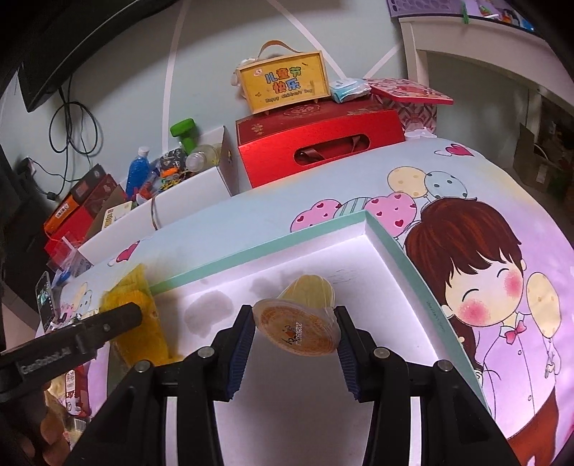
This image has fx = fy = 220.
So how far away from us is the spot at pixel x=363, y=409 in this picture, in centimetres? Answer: 11.7 centimetres
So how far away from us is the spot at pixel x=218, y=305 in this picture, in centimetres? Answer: 20.4 centimetres
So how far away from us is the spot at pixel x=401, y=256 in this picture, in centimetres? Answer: 16.2 centimetres
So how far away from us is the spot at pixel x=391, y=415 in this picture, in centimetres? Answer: 4.6 centimetres
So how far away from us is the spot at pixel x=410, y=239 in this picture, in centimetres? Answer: 19.5 centimetres
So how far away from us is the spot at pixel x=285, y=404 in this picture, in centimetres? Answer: 13.3 centimetres
